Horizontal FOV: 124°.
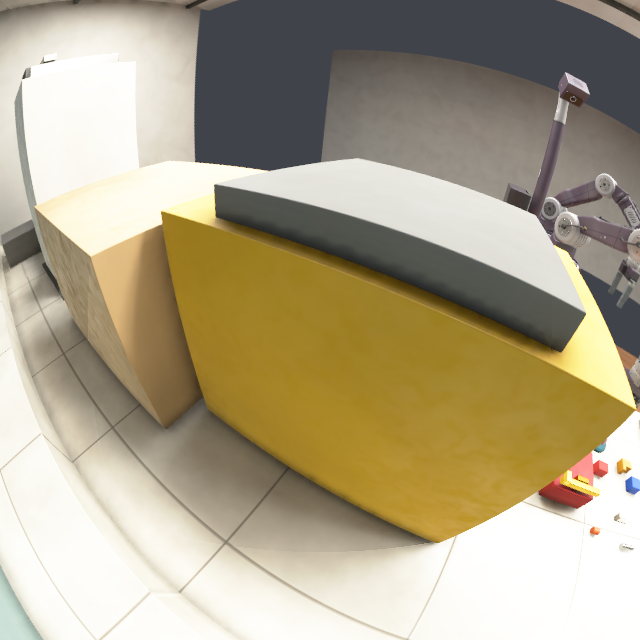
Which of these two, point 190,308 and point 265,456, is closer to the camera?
point 190,308

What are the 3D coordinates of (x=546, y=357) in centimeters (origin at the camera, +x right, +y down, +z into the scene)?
(16.5, 2.7, 17.0)

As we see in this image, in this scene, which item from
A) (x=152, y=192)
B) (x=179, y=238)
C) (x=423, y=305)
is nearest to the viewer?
(x=423, y=305)

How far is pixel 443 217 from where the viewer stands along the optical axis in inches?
10.02

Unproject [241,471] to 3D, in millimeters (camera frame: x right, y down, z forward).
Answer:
(-148, 285, 492)

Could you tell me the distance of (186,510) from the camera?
0.41 m

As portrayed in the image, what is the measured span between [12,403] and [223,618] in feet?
1.91

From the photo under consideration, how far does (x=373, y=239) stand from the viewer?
0.22 m

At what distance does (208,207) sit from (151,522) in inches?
20.73

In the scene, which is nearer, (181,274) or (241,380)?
(181,274)

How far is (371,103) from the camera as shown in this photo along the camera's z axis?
206.03 inches

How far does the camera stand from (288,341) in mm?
309

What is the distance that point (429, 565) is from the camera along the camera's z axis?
0.36 m

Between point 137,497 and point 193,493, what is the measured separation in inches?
4.53

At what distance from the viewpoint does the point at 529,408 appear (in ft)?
0.62

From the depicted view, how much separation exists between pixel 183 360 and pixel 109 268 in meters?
0.25

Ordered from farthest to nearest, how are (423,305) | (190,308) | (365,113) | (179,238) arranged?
(365,113) > (190,308) > (179,238) > (423,305)

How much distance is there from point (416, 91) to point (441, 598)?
274.97 inches

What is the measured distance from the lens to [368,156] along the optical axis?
19.659ft

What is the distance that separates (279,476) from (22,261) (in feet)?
5.82

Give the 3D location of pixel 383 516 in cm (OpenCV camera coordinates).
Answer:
(11.1, 34.3, 43.0)

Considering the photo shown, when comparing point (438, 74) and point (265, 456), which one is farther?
point (438, 74)

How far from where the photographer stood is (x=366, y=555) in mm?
385
